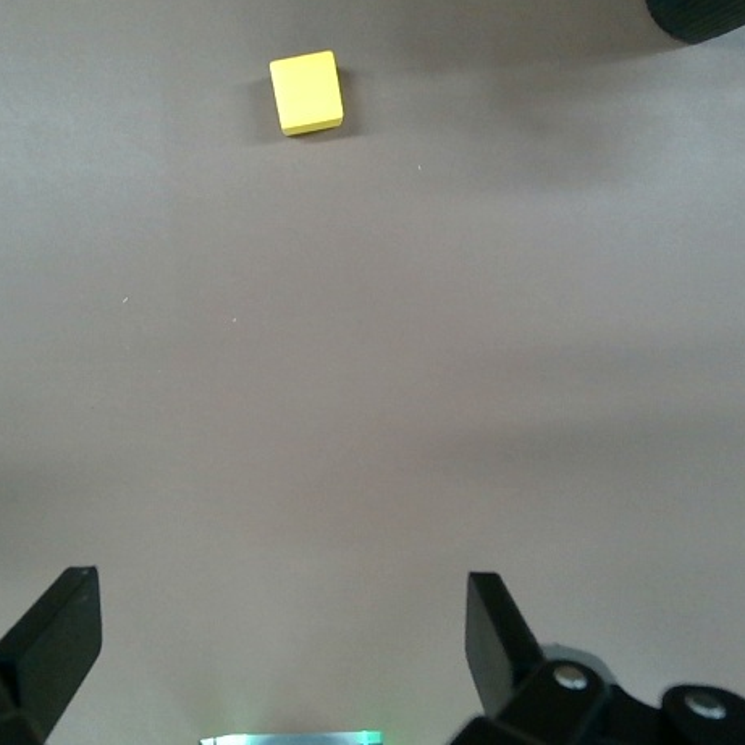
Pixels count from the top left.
Robot, how far forward along the gripper's axis is the block from your fingertips? Answer: 0.343 m.
